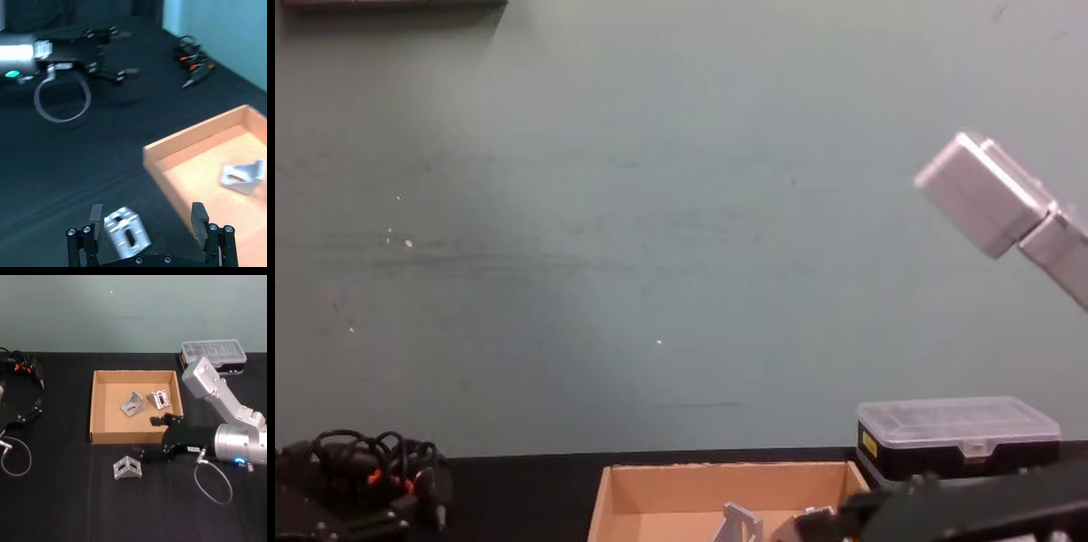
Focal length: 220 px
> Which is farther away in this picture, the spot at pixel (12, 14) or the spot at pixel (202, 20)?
the spot at pixel (202, 20)
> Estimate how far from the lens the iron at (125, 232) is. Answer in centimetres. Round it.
~24 cm
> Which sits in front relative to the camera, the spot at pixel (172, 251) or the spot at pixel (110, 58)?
the spot at pixel (172, 251)
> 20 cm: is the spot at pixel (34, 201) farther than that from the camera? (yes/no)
yes
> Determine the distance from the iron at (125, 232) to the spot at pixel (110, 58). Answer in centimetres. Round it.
~43 cm
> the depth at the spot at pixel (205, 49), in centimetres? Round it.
~95 cm
